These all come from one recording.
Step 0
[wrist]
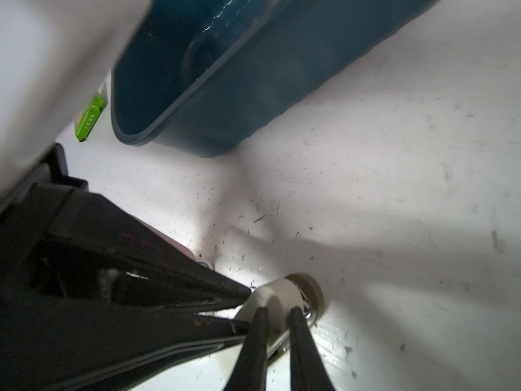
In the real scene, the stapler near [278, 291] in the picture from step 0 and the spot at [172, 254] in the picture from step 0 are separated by 4.8 cm, point to point.
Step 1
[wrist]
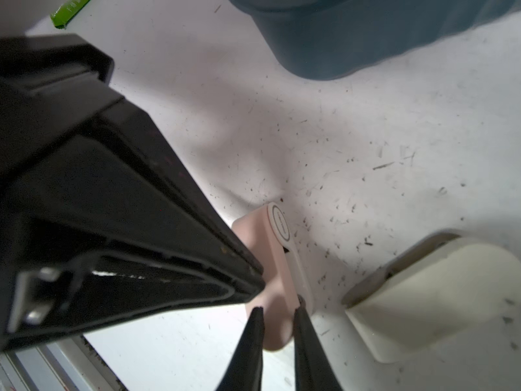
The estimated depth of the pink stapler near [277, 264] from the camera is 10.4 cm.
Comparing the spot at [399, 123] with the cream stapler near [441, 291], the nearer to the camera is the cream stapler near [441, 291].
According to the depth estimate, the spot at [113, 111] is 6.8 cm from the camera.
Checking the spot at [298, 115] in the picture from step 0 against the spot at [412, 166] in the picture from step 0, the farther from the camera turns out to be the spot at [298, 115] in the picture from step 0.
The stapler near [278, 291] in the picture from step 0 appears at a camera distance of 9.9 cm.
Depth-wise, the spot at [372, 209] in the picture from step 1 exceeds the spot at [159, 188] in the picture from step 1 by 4.8 cm.
